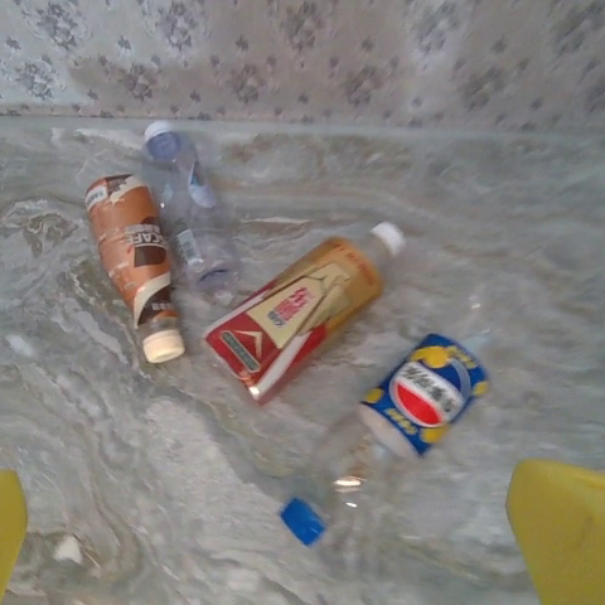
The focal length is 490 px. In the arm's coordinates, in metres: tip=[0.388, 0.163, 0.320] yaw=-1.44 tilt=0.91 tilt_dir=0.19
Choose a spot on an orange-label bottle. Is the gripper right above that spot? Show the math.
Orange-label bottle: pixel (135, 265)
Where the gripper would land: (299, 533)
Gap right in the image ~ -0.124 m
Gap up in the image ~ 0.203 m
Image right, in the arm's axes = (cos(yaw), sin(yaw)) = (cos(-1.44), sin(-1.44)) = (0.130, -0.991)
Image up, in the arm's axes = (-sin(yaw), cos(yaw)) = (0.991, 0.130)
Move = gap right * image right + gap up * image up = -0.124 * (0.130, -0.991) + 0.203 * (0.991, 0.130) = (0.185, 0.149) m
Target = tip + move = (0.388, 0.163) + (0.185, 0.149) = (0.573, 0.312) m
Length of the move = sqrt(0.185**2 + 0.149**2) = 0.238 m
Lined up (within 0.02 m)? 0.238 >= 0.02, so no
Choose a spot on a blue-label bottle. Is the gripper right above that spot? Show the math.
Blue-label bottle: pixel (398, 417)
Where the gripper would land: (299, 533)
Gap right in the image ~ 0.071 m
Gap up in the image ~ 0.068 m
Image right, in the arm's axes = (cos(yaw), sin(yaw)) = (cos(-1.44), sin(-1.44)) = (0.130, -0.991)
Image up, in the arm's axes = (-sin(yaw), cos(yaw)) = (0.991, 0.130)
Move = gap right * image right + gap up * image up = 0.071 * (0.130, -0.991) + 0.068 * (0.991, 0.130) = (0.077, -0.062) m
Target = tip + move = (0.388, 0.163) + (0.077, -0.062) = (0.465, 0.101) m
Length of the move = sqrt(0.077**2 + (-0.062)**2) = 0.099 m
Lined up (within 0.02 m)? 0.099 >= 0.02, so no
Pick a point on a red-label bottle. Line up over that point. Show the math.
Red-label bottle: pixel (298, 316)
Where the gripper would land: (299, 533)
Gap right in the image ~ 0.007 m
Gap up in the image ~ 0.143 m
Image right, in the arm's axes = (cos(yaw), sin(yaw)) = (cos(-1.44), sin(-1.44)) = (0.130, -0.991)
Image up, in the arm's axes = (-sin(yaw), cos(yaw)) = (0.991, 0.130)
Move = gap right * image right + gap up * image up = 0.007 * (0.130, -0.991) + 0.143 * (0.991, 0.130) = (0.143, 0.012) m
Target = tip + move = (0.388, 0.163) + (0.143, 0.012) = (0.531, 0.175) m
Length of the move = sqrt(0.143**2 + 0.012**2) = 0.144 m
Already lined up (within 0.02 m)? 0.144 >= 0.02, so no
